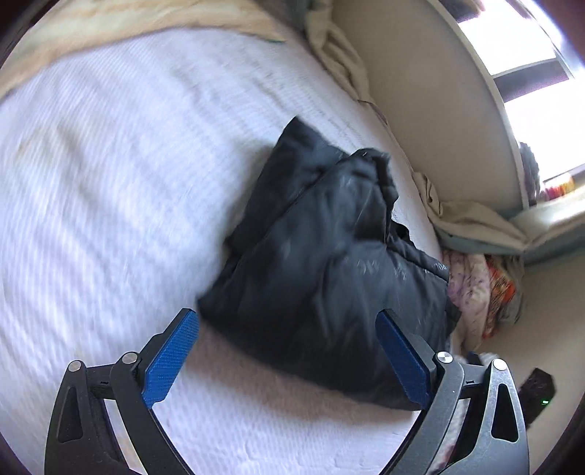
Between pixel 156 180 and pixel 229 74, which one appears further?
pixel 229 74

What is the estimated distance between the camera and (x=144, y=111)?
0.141 meters

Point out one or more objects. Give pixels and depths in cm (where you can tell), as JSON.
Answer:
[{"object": "dark jacket", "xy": [322, 263]}, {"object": "window", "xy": [527, 88]}, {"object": "white bedspread", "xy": [110, 183], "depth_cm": 11.4}]

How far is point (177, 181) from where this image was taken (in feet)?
0.500

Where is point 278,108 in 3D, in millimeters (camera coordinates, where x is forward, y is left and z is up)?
(281, 11, 201)

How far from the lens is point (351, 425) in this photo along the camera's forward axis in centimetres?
20.4

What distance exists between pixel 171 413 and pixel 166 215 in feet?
0.441

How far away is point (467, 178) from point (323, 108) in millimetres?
811

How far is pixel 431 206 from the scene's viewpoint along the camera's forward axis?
30.60 inches

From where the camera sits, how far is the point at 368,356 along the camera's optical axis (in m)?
0.138

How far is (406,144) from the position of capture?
0.766 metres

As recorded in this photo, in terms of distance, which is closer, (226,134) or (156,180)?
(156,180)

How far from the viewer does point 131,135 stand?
0.425 feet

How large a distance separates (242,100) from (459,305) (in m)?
0.966

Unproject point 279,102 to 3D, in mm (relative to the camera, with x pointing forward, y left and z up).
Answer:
(289, 9, 220)

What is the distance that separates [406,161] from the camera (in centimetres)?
76.7

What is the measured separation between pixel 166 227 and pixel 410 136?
3.094ft

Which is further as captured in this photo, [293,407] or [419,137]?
[419,137]
